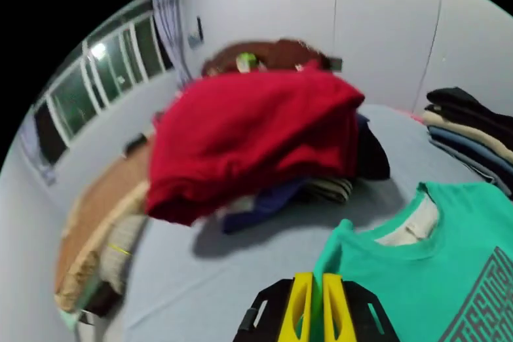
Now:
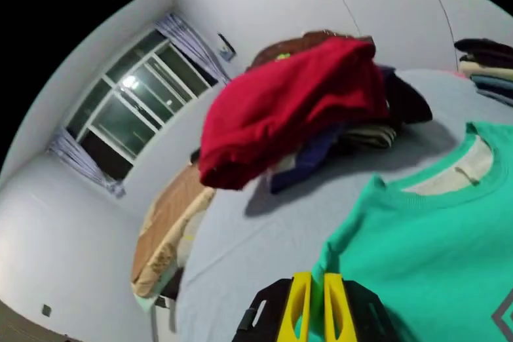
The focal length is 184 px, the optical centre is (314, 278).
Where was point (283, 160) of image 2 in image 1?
[239, 200]
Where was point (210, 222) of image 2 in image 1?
[151, 252]
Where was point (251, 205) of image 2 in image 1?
[200, 242]
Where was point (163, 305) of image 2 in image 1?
[86, 321]
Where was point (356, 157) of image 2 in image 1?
[312, 206]
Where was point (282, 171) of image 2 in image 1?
[238, 212]
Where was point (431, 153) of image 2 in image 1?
[382, 212]
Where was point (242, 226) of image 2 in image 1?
[191, 267]
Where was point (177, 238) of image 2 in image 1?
[102, 245]
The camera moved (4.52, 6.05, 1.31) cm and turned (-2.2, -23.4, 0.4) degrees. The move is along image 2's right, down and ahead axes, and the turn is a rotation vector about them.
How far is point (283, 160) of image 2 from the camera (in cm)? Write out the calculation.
Match in image 1: (239, 200)
Lens distortion: too large to triangulate
Depth: about 25.6 cm
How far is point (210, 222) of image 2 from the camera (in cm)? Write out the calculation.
Match in image 1: (151, 252)
Lens distortion: too large to triangulate
Depth: about 34.5 cm
